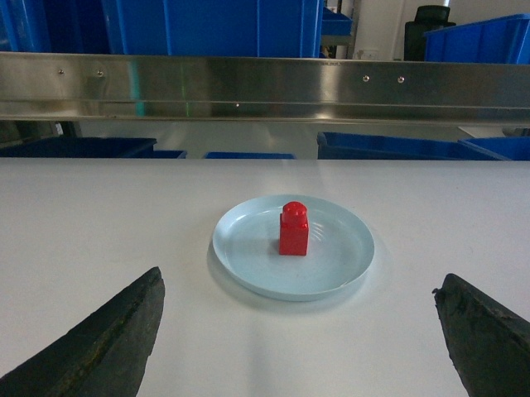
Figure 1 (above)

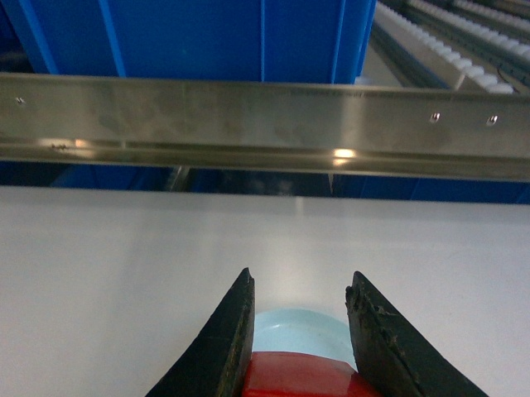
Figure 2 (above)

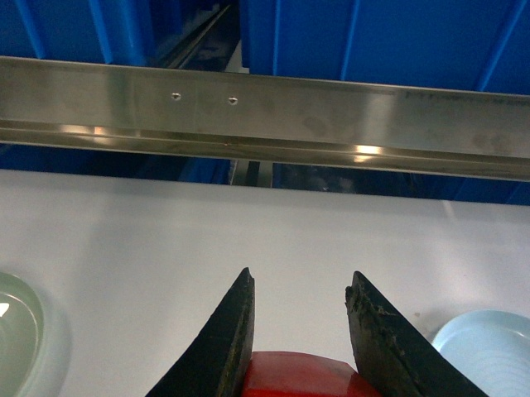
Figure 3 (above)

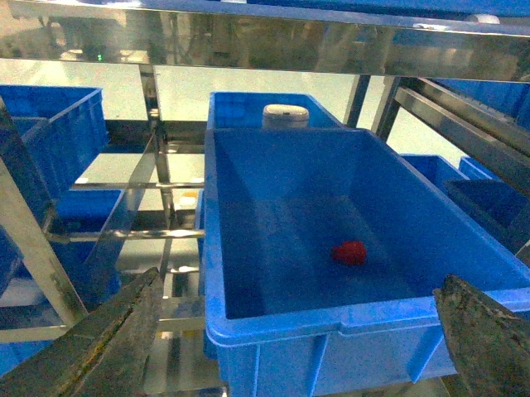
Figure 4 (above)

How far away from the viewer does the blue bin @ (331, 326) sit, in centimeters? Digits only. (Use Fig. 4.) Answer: 29.2
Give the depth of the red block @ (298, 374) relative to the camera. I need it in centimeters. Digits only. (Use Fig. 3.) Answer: 7.7
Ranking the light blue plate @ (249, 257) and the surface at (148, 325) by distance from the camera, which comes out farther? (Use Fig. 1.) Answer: light blue plate @ (249, 257)
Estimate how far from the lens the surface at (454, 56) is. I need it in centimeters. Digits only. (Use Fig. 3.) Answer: 29.6
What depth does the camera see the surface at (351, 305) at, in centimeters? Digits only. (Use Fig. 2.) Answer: 9.4
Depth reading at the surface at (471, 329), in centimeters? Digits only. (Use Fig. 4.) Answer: 8.4
